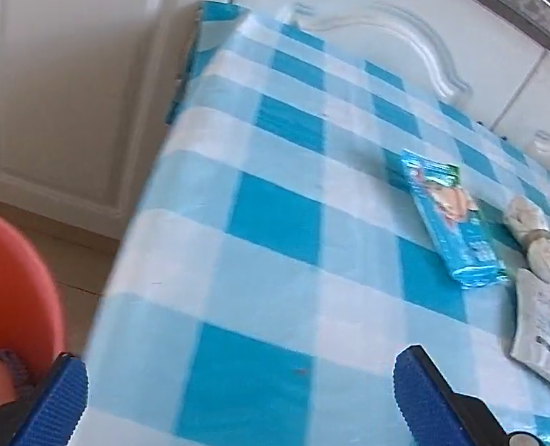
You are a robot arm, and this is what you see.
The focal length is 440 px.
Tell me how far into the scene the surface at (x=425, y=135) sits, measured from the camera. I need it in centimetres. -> 43.7
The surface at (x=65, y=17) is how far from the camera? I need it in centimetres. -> 49.2
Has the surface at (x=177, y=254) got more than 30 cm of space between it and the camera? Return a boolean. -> false
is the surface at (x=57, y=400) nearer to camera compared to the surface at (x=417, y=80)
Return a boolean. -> true
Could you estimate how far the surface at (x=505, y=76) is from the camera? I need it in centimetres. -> 52.5
